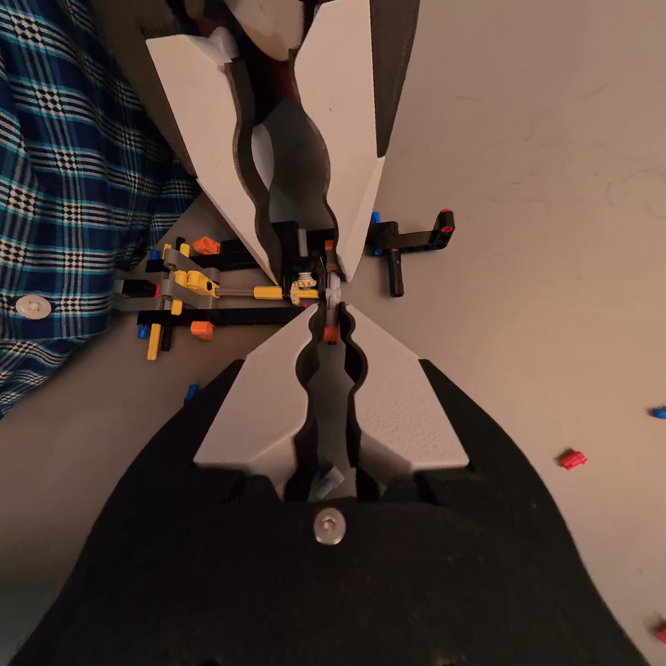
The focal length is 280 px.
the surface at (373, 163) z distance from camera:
105 mm
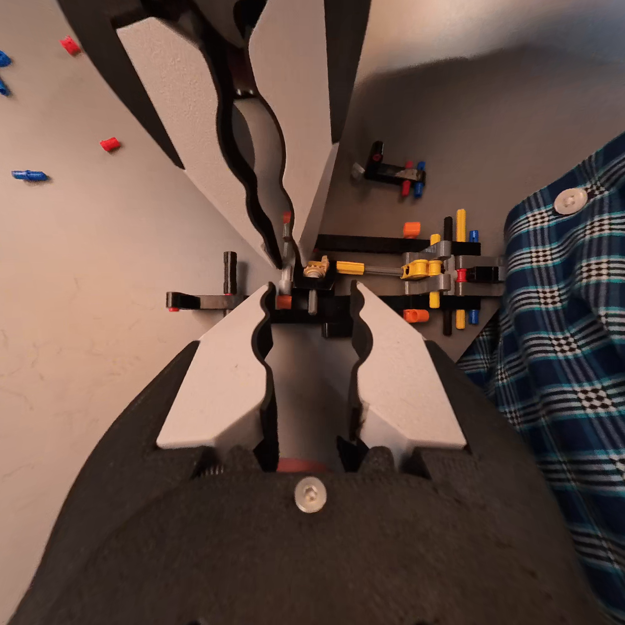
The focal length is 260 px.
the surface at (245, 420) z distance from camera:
67 mm
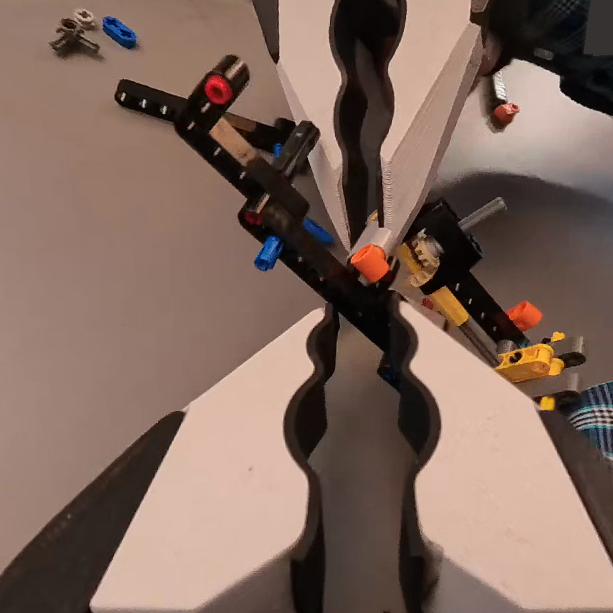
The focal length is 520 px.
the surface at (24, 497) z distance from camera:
147 mm
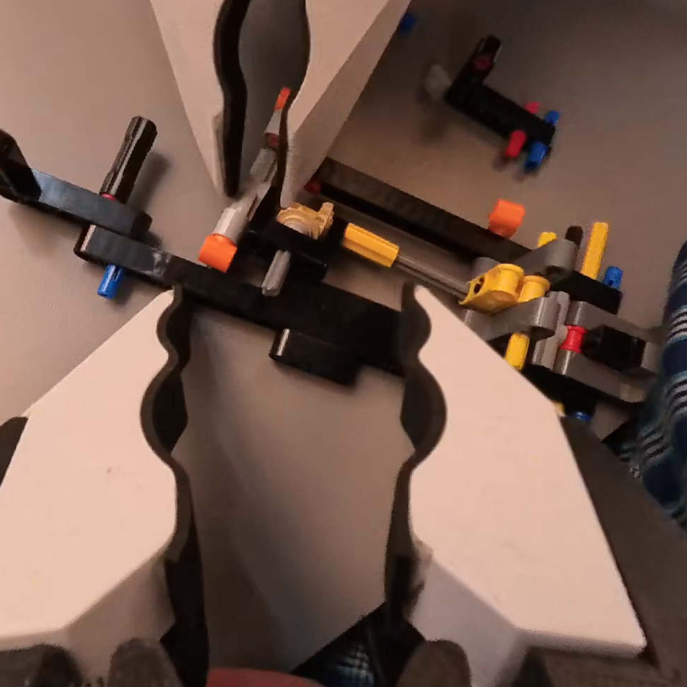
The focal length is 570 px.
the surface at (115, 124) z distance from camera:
159 mm
